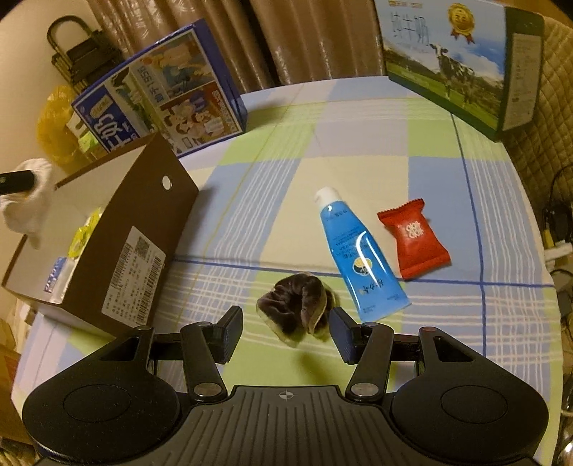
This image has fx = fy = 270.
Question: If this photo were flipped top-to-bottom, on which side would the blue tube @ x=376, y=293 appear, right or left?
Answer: right

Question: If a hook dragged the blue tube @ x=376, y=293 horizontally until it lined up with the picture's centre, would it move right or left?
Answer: left

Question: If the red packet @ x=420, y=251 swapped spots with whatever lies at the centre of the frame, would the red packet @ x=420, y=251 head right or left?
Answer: left

